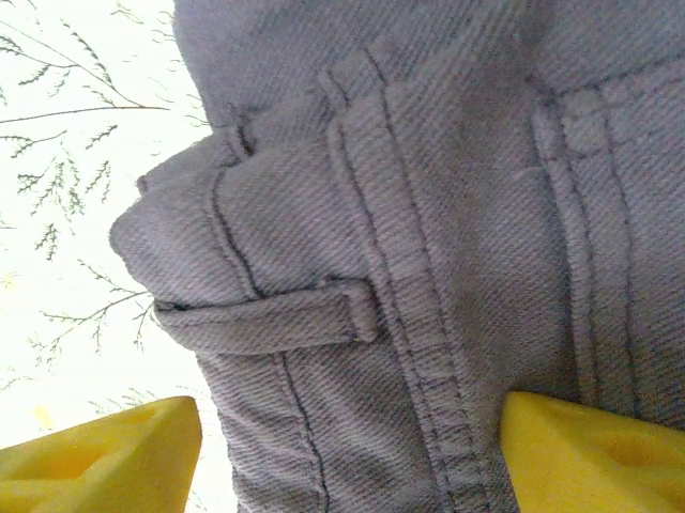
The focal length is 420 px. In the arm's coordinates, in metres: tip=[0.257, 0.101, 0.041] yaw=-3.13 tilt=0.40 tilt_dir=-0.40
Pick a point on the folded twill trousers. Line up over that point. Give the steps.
Folded twill trousers: at (428, 214)
Spot straight below the gripper: (350, 415)
Gap right in the picture ≈ 0.017 m
Gap up in the picture ≈ 0.048 m
Picture right, in the arm's axes = (cos(yaw), sin(yaw)) = (cos(-3.13), sin(-3.13)) = (-1.000, -0.012)
Picture up, in the arm's axes = (-sin(yaw), cos(yaw)) = (0.012, -1.000)
Move = gap right × picture right + gap up × picture up = 0.017 × (-1.000, -0.012) + 0.048 × (0.012, -1.000) = (-0.016, -0.048) m
Goal = tip + move = (0.257, 0.101) + (-0.016, -0.048) = (0.241, 0.053) m
Distance to move = √((-0.016)² + (-0.048)²) = 0.051 m
Already lined up (within 0.02 m)? 0.051 ≥ 0.02, so no
